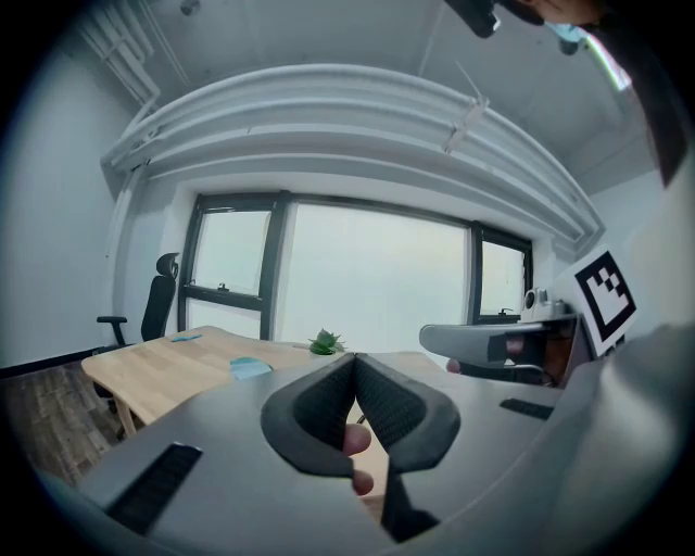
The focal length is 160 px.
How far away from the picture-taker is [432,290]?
48.70 inches

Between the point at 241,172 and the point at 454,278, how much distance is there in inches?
71.93

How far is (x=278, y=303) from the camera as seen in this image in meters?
1.188

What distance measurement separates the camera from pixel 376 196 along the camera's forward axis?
1.143m

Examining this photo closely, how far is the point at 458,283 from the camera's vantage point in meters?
1.249

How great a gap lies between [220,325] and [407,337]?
153.8cm

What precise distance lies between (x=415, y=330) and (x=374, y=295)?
17.34 inches

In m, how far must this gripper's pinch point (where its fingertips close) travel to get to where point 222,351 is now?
0.819

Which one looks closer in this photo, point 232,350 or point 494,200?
point 232,350

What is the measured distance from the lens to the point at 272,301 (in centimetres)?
111.1

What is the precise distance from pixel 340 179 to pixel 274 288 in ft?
2.911

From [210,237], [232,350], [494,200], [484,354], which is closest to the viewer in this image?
[484,354]

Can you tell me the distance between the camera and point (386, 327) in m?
1.209

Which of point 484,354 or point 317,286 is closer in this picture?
point 484,354

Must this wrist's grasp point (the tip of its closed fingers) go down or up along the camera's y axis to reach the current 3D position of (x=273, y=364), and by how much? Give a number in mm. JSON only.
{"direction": "down", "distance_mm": 313}

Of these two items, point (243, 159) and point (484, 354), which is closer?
point (484, 354)

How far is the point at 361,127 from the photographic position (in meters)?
0.727

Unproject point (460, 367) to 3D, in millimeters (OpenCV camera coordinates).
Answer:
(101, 85, 123)

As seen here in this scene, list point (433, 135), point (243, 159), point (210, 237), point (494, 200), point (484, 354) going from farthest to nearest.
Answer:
point (210, 237)
point (494, 200)
point (243, 159)
point (433, 135)
point (484, 354)

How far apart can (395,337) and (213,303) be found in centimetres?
153.0

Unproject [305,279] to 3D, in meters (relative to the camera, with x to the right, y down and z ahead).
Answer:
(-0.343, 0.026, 1.213)

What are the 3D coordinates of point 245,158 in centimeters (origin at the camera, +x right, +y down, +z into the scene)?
(-76.0, -85.8, 91.0)

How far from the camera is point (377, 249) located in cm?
124.2

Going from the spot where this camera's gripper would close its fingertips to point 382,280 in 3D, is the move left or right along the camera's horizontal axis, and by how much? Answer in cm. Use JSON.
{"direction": "right", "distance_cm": 23.5}

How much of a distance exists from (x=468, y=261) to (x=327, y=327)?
1.329 meters

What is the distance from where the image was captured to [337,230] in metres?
1.242

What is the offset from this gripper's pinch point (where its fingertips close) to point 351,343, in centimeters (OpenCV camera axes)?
(-0.5, 46.3, 108.3)
